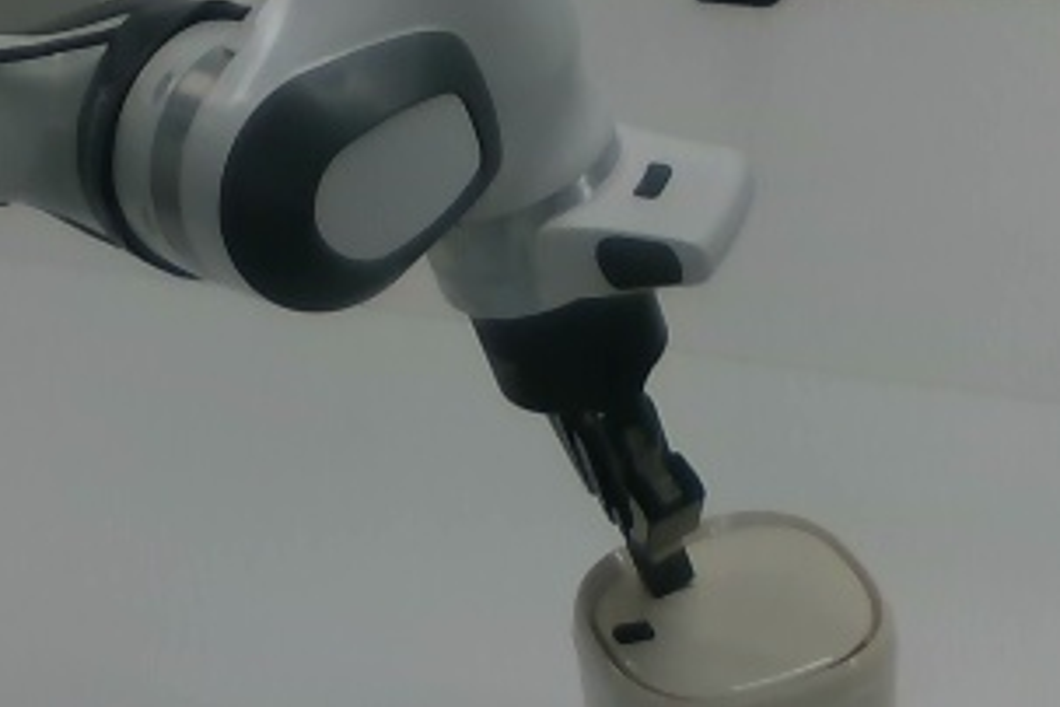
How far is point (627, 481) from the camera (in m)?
0.887
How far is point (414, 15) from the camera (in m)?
0.737
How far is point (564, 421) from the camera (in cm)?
90.4
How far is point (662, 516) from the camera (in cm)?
85.8
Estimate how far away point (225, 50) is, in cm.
74.0
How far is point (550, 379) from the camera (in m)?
0.846
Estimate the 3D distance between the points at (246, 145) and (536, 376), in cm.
18.6
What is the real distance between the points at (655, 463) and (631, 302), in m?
0.068
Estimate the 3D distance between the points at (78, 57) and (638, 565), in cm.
33.4
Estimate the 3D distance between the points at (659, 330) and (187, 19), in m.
0.228
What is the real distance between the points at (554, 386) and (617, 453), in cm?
4.0
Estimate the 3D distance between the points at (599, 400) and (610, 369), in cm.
1.5
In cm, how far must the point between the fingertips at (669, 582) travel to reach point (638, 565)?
2.4
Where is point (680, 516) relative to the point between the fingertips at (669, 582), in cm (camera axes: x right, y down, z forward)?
-0.4, -3.3, -7.9
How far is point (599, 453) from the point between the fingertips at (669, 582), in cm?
9.7
